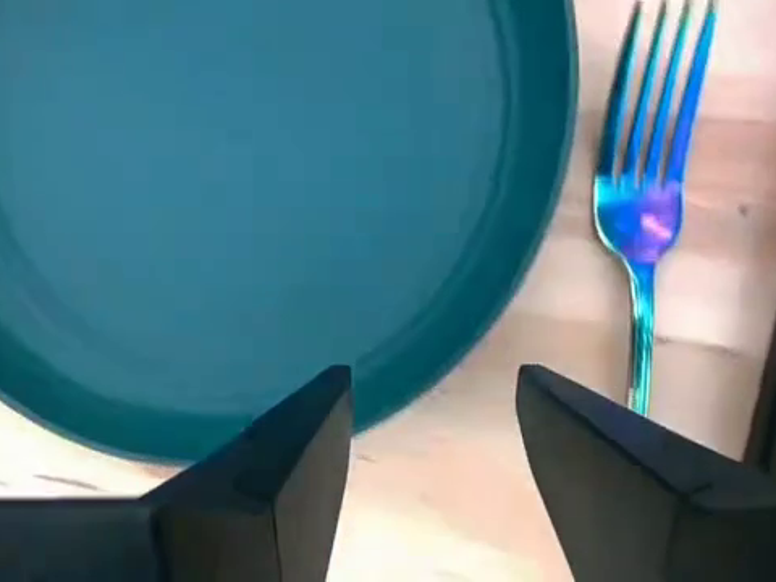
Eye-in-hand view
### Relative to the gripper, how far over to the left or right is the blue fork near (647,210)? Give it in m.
Approximately 0.07 metres right.

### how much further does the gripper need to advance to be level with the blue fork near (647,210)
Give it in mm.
Around 54 millimetres to go.

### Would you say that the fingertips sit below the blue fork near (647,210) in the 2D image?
Yes.

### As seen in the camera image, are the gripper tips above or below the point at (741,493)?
The gripper tips appear above the point at (741,493) in the camera image.

